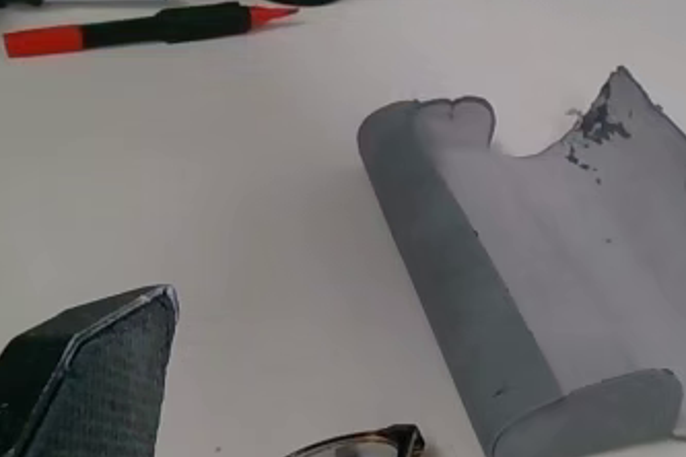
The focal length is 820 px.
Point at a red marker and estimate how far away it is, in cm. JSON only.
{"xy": [184, 25], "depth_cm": 38.4}
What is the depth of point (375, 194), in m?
0.313
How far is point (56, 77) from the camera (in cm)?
35.2
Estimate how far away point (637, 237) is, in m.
0.311
